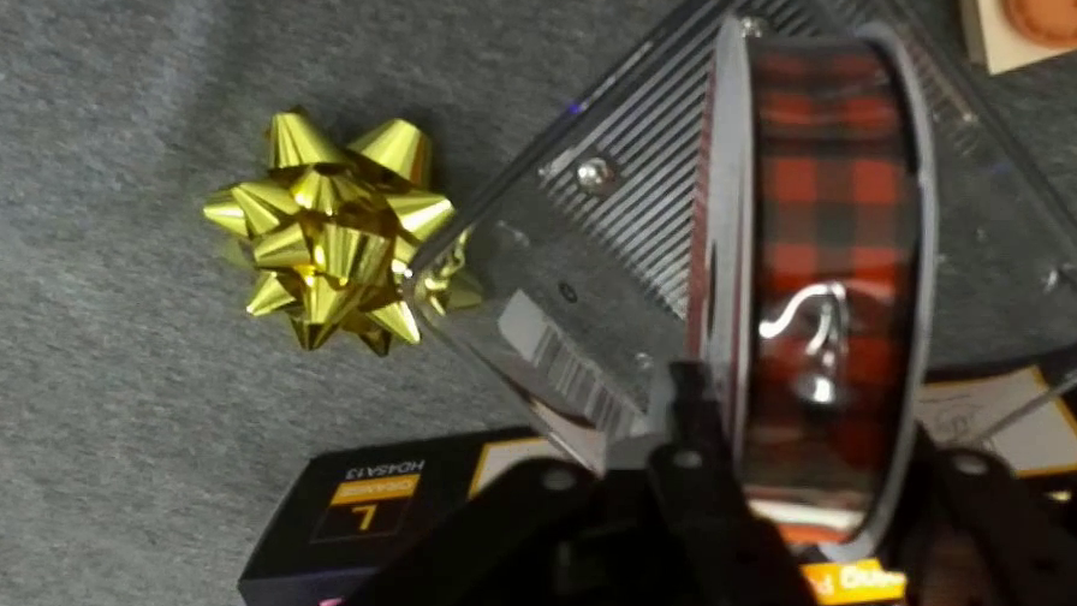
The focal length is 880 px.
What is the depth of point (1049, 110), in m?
0.217
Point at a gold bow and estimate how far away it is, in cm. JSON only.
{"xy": [333, 221], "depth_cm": 21.6}
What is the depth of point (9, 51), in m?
0.225
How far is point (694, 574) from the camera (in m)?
0.095
